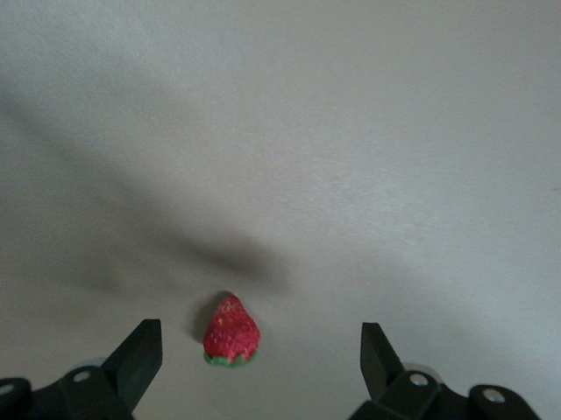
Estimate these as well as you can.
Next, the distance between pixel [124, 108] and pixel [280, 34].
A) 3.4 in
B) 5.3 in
A

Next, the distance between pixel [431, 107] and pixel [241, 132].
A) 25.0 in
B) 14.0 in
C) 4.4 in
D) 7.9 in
C

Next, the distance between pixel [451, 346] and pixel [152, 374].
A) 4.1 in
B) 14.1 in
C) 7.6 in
C

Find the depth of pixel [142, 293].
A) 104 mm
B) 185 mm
B

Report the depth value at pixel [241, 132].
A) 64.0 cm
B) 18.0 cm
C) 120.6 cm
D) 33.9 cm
B

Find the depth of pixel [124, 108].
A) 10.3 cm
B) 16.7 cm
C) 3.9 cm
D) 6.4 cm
B

